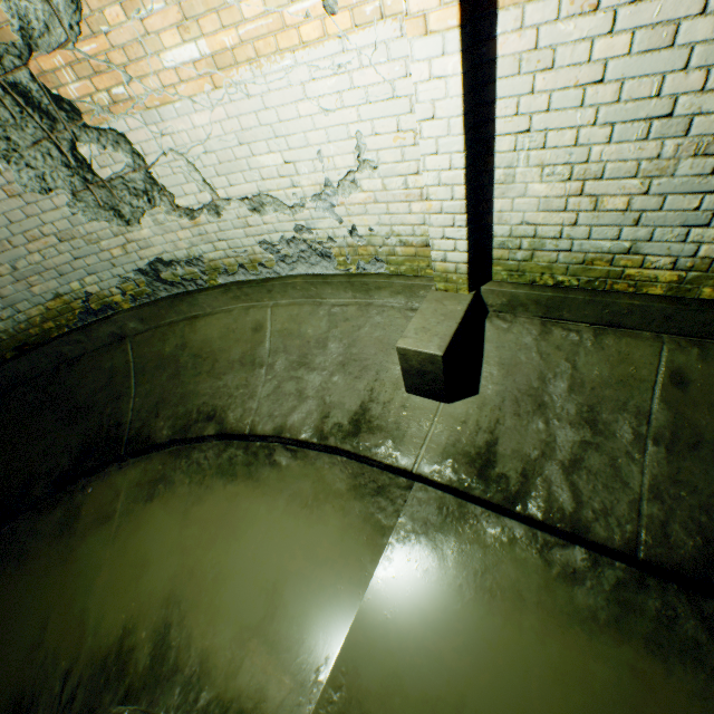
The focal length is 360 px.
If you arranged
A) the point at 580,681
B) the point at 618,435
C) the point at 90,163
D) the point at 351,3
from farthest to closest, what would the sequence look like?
the point at 90,163 > the point at 618,435 > the point at 351,3 > the point at 580,681

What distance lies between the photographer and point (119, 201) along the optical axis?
10.7 ft

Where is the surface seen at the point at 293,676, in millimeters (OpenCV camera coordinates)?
(-339, 1720, 1921)

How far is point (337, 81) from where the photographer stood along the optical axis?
7.52 feet

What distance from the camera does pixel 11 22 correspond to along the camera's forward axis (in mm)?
2391

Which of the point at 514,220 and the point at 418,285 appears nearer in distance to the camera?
the point at 514,220

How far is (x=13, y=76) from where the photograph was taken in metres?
2.61

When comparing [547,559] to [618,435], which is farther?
[618,435]

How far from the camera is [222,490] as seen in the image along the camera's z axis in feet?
9.37

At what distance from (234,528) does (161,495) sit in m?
0.82

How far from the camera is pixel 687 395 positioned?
218 cm

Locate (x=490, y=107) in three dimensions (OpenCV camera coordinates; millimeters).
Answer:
(761, -1423, 2037)

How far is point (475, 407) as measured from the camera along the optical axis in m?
2.63

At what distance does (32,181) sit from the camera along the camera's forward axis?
3.06 metres

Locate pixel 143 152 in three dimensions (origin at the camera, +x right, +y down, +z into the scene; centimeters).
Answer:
(-178, -170, 297)

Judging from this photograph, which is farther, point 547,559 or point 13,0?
point 13,0

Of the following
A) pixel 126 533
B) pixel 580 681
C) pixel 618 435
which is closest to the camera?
pixel 580 681

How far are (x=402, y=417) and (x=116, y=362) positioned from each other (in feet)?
10.5

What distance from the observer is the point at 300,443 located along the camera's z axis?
2.93m

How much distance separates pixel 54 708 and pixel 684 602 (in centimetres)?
349

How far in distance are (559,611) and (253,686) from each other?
66.0 inches

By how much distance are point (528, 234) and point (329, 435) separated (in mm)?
2049

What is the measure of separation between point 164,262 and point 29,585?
2.91m
